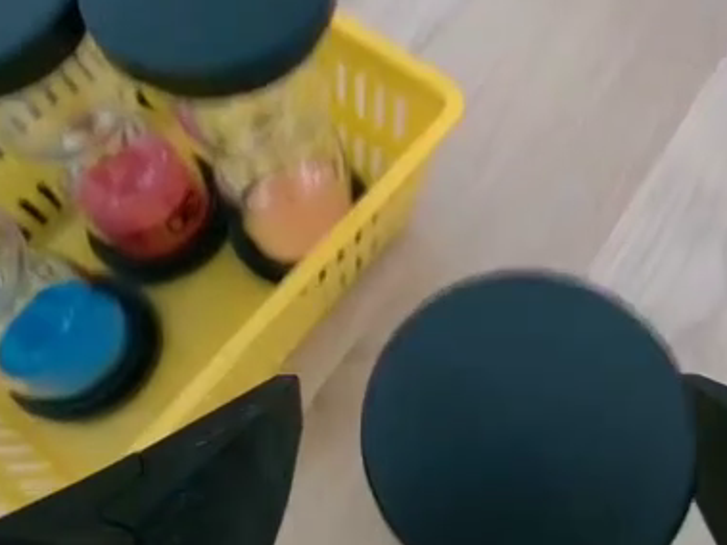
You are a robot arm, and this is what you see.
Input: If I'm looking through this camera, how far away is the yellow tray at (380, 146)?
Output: Its depth is about 18.2 cm.
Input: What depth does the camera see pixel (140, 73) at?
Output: 11.0 cm, roughly.
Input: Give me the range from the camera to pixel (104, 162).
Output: 16.6 cm, roughly.
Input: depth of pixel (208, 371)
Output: About 13.4 cm.
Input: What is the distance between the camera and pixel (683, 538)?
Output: The depth is 15.7 cm.
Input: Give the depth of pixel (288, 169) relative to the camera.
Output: Estimated at 16.0 cm.
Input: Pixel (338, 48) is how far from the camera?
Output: 17.0 cm, roughly.
